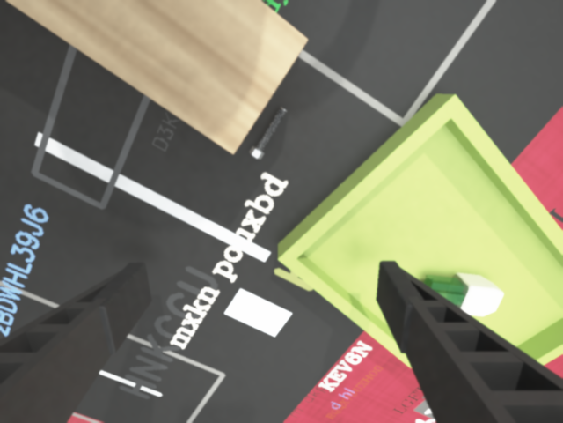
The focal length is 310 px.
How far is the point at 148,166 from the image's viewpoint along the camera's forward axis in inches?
5.03

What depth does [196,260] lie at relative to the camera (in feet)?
0.474

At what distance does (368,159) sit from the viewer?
12.7 cm

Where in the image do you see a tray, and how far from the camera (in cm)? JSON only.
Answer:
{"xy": [437, 230], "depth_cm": 13.6}

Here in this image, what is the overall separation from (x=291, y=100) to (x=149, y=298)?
96 millimetres

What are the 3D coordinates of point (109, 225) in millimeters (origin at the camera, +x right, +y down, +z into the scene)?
(-77, 6, 137)

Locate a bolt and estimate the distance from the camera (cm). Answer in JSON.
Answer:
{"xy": [266, 136], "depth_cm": 12.0}

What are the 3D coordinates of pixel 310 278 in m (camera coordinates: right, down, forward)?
(0.013, 0.029, 0.133)

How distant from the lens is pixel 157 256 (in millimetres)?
143

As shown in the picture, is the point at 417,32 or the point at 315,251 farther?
the point at 315,251

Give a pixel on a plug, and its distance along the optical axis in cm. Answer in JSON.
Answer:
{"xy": [467, 292], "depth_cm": 13.4}

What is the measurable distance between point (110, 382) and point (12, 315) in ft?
0.203

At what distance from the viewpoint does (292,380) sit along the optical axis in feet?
0.571

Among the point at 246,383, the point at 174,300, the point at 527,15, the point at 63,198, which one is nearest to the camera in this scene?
the point at 527,15

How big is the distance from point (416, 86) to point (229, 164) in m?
0.079

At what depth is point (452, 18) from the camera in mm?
109

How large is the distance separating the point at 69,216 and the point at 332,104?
0.405 ft

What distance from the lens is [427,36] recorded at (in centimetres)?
11.1

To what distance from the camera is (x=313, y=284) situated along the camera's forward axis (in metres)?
0.134

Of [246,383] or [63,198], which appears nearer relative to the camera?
[63,198]
